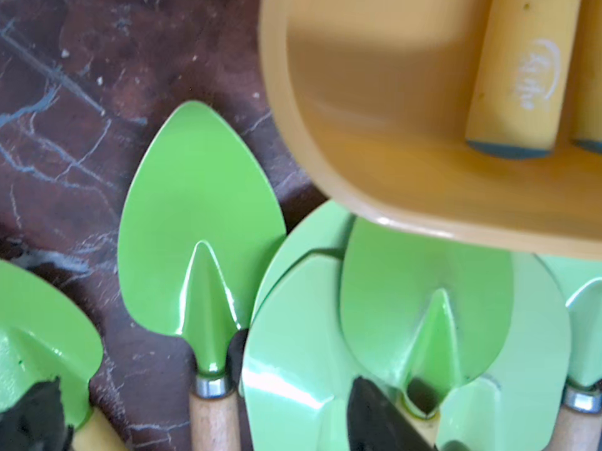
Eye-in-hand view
Does the gap between the lens and the spot at pixel (442, 110) exceed 0.4m? Return a boolean.
Answer:
False
What is the depth value of the spot at pixel (267, 164)?
Answer:
Somewhere near 0.175m.
Along the optical axis, what's the offset from the spot at pixel (257, 129) to the spot at pixel (541, 406)?
Answer:
By about 0.063m.
I'd like to know the distance between the spot at pixel (541, 406) and the spot at pixel (462, 371).
Answer:
Close to 0.048m.
Where along the depth axis is the spot at pixel (100, 124), counting from the camera?
Answer:
I'd say 0.150m.
Quick one: depth of the spot at pixel (462, 371)?
Answer:
The depth is 0.207m.
